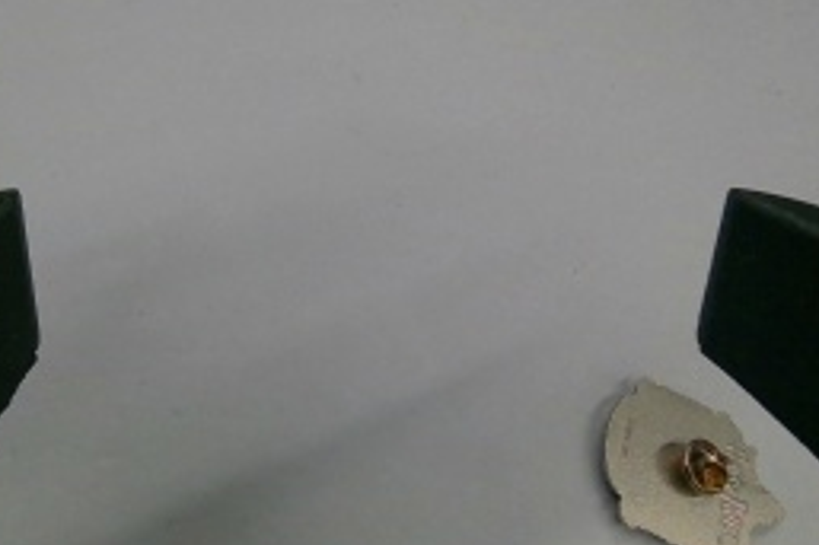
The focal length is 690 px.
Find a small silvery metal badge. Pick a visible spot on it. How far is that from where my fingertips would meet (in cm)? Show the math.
Where the fingertips would meet: pixel (384, 247), depth ≈ 11.2 cm
Small silvery metal badge: pixel (696, 498), depth ≈ 14.6 cm
Ahead = object depth - fingertip depth = 14.6 - 11.2 = 3.4 cm
Right of the fingertips ≈ 7.0 cm
Down from the fingertips ≈ 5.6 cm
Straight-line distance = √(ahead² + right² + down²) = √(3.4² + 7.0² + 5.6²) = 9.6 cm
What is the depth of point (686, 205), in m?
0.192
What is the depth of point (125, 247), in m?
0.155
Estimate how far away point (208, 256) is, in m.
0.157
